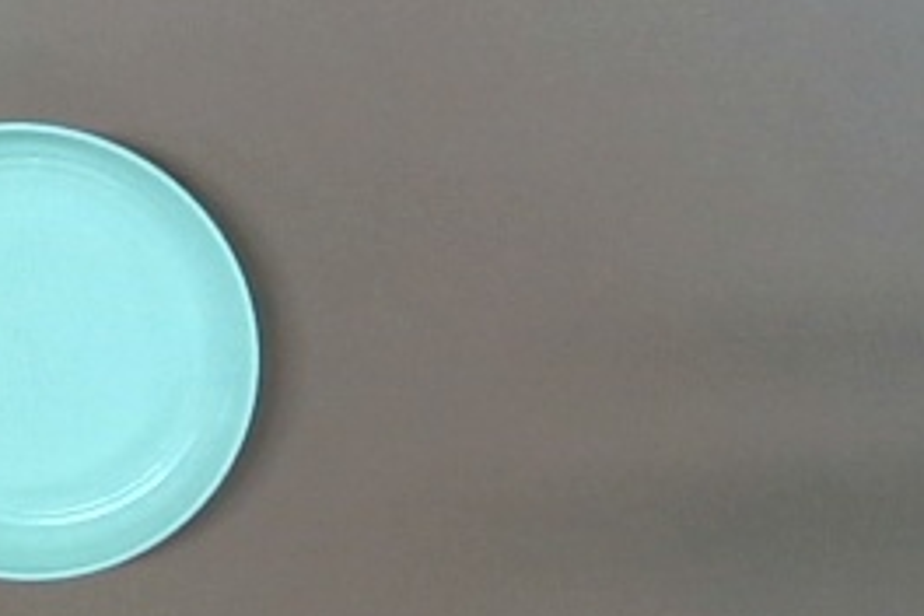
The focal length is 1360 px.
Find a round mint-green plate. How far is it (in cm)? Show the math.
Location: (26, 351)
Edge pixels: (22, 124), (22, 579)
Size in pixels = 579 - 124 = 455 px
Actual size ~ 19.9 cm
Distance from the camera = focal length * actual size / size in pixels = 1360 * 19.9 / 455 = 59.5 cm
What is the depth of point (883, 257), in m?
0.582
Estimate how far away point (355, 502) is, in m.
0.607
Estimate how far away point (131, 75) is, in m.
0.572
